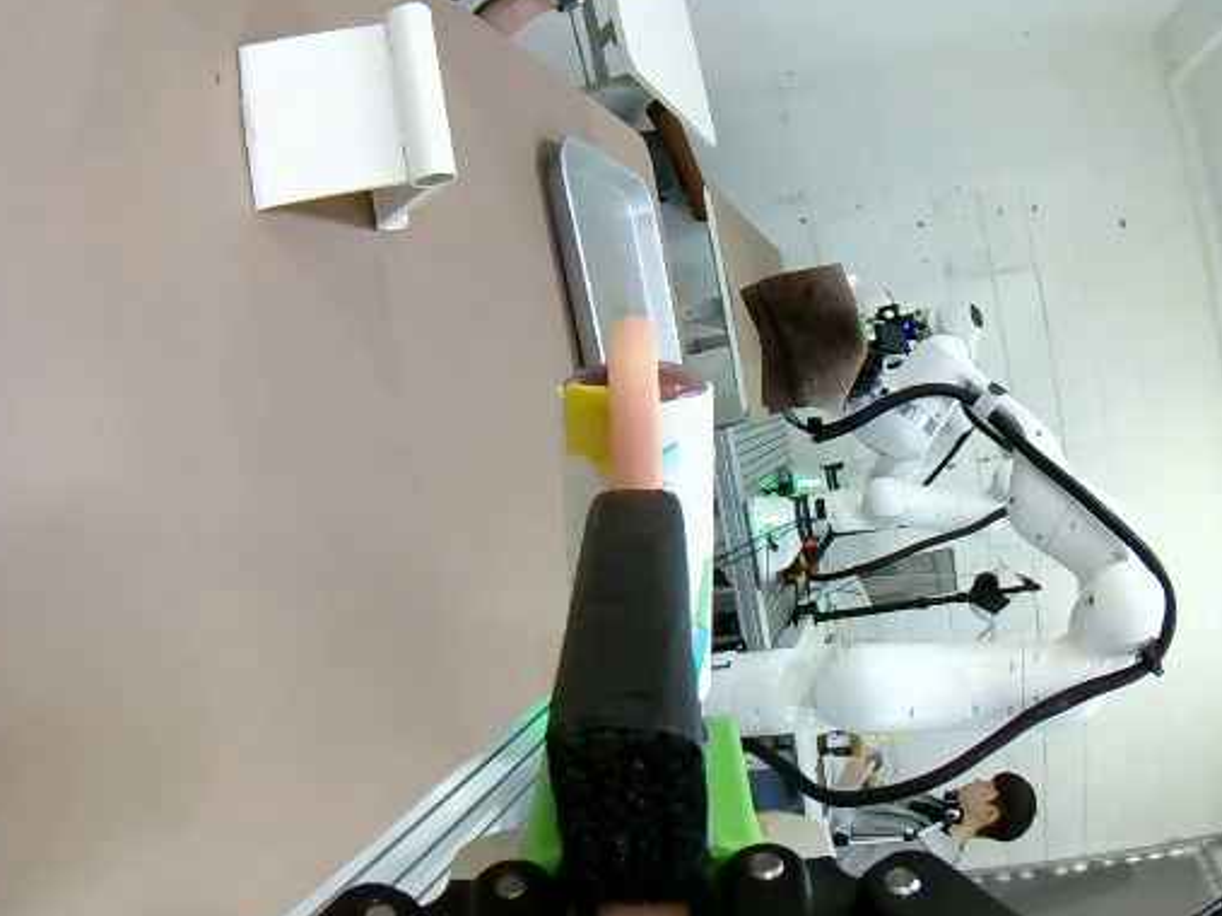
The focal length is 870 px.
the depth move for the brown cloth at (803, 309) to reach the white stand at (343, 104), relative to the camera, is closer
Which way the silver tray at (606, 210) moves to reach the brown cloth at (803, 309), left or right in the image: right.
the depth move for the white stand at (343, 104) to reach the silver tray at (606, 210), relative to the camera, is farther
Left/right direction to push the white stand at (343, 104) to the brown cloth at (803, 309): right.
